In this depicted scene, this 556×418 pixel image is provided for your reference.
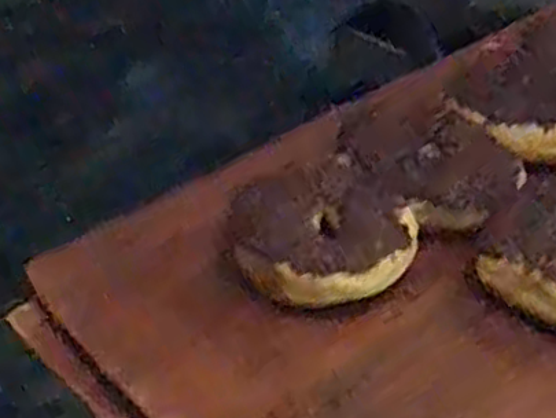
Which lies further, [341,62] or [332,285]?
[341,62]

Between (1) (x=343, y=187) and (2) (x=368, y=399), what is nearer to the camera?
(2) (x=368, y=399)

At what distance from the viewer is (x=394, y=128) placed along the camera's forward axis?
0.548m

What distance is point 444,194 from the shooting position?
0.489 metres

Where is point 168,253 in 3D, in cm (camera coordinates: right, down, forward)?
(-5.7, 2.3, 47.3)

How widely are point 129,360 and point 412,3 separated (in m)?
0.849

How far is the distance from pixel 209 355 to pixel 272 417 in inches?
1.79

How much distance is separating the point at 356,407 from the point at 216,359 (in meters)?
0.069

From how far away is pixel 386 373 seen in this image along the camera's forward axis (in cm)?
42.4

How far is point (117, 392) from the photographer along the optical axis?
42.0cm

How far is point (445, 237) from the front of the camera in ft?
1.568

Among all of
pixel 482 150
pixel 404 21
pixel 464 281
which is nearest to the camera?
pixel 464 281

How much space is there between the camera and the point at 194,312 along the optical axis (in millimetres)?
443

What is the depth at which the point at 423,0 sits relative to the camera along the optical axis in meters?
1.163

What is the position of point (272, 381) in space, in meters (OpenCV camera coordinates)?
(-0.003, 0.079, 0.415)

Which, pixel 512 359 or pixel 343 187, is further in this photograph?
pixel 343 187

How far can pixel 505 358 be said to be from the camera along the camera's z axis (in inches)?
17.06

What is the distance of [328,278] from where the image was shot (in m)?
0.434

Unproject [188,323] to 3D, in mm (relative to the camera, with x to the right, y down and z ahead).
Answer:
(-43, 56, 440)

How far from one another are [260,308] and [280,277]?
2.1 cm

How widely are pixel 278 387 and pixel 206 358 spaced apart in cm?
3.8

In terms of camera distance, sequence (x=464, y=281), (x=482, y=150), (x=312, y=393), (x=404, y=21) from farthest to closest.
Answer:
(x=404, y=21) > (x=482, y=150) > (x=464, y=281) > (x=312, y=393)

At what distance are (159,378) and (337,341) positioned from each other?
0.281ft
